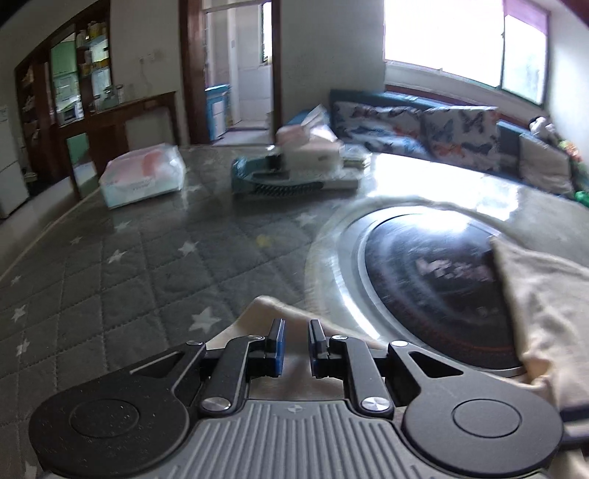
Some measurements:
The camera sees point (480, 109) at a depth of 140 centimetres.
The camera sees point (224, 72) at a depth of 335 centimetres.
The camera sees point (265, 303) at a depth of 19 centimetres.
